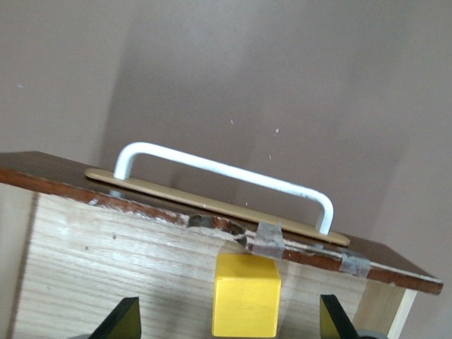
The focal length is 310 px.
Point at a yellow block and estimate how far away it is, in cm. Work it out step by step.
Pixel: (247, 283)
Endpoints: (213, 294), (279, 297)
Span in the image = √((279 − 213)² + (297 − 294)²) = 66 px
Real span ≈ 4.8 cm
Depth = focal length × real span / span in the image = 310 × 4.8 / 66 = 22.5 cm
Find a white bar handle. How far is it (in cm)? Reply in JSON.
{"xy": [132, 150], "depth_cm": 21.7}
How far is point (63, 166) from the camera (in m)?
0.225
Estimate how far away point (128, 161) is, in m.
0.220
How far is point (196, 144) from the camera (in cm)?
36.6
